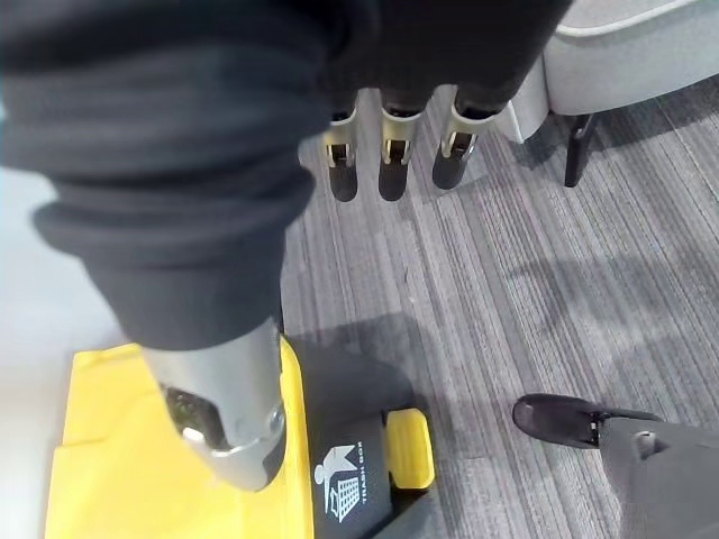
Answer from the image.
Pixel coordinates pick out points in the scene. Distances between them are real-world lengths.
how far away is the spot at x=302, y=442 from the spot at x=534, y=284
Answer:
About 508 millimetres.
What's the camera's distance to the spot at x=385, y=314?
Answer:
About 725 millimetres.
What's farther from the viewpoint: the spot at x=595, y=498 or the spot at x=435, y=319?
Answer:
The spot at x=435, y=319.
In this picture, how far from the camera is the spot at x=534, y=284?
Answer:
About 600 millimetres.
